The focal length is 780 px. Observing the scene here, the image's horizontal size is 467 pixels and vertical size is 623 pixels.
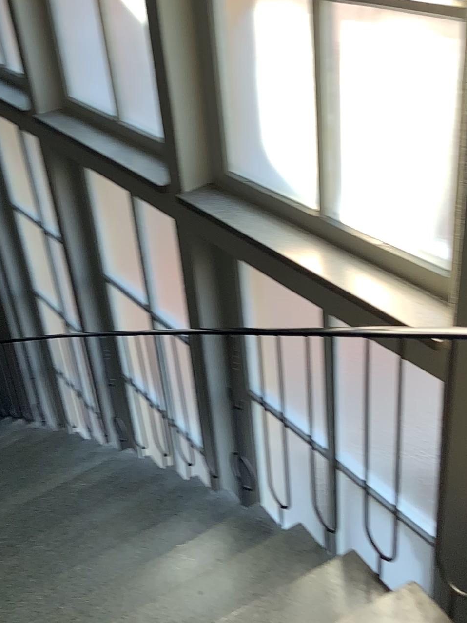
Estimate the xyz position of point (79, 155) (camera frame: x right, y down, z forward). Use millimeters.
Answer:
(-887, -902, 4440)

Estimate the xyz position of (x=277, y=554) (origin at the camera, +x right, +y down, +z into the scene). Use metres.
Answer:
(0.16, 0.88, 2.90)

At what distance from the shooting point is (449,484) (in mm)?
2531

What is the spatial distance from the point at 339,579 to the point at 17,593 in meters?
1.43

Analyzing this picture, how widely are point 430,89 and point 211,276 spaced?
170 cm

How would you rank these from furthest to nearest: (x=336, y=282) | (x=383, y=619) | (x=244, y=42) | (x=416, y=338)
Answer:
1. (x=244, y=42)
2. (x=336, y=282)
3. (x=416, y=338)
4. (x=383, y=619)

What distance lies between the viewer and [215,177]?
340 cm

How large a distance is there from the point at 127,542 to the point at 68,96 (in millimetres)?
2507

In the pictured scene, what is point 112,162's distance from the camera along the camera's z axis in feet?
13.0

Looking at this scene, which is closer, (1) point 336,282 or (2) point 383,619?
(2) point 383,619

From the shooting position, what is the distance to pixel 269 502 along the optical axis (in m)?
3.23

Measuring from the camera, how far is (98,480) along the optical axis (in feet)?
15.1

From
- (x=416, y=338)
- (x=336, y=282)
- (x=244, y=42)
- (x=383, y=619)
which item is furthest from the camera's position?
(x=244, y=42)

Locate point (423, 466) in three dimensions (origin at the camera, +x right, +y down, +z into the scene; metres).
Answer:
(0.77, 0.63, 3.22)

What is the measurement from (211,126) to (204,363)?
46.9 inches

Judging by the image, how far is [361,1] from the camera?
2.34 metres

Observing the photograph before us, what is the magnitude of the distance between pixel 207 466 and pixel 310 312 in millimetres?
1095

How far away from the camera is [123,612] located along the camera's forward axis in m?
2.76

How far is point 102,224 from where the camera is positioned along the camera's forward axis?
469 cm

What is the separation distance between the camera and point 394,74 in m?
2.36

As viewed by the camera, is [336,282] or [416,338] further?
[336,282]

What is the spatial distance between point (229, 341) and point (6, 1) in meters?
2.37
